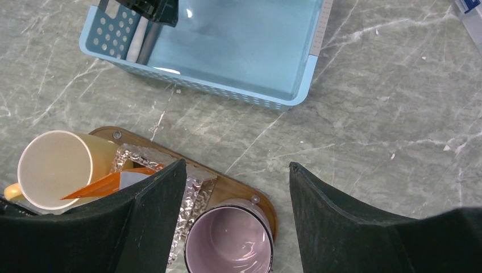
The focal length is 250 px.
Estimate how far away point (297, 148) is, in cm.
35.9
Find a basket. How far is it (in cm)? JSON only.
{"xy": [252, 66], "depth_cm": 37.5}
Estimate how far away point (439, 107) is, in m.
0.349
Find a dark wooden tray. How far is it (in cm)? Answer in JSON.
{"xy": [229, 189], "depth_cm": 33.2}
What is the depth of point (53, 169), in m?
0.279
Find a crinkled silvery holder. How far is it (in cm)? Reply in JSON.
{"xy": [148, 156], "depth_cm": 26.8}
